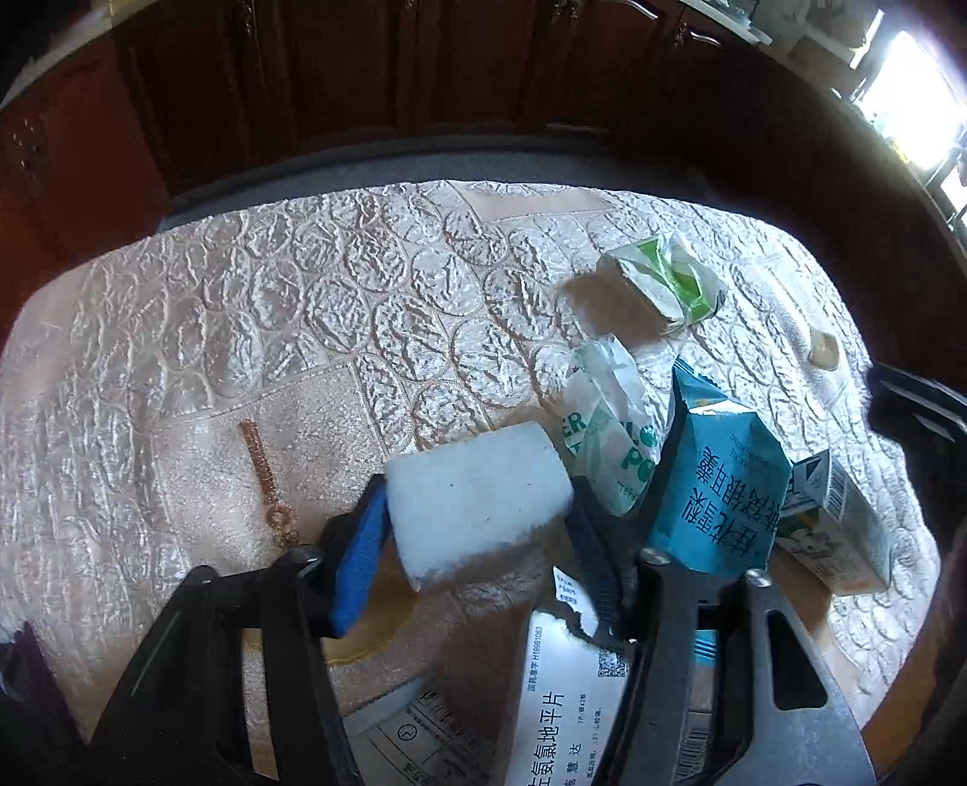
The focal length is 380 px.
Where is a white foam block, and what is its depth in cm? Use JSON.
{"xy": [465, 503], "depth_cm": 10.9}
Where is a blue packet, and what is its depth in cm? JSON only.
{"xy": [713, 500], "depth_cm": 11.6}
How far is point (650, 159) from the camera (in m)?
1.22
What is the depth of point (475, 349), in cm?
16.4
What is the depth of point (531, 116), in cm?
96.2
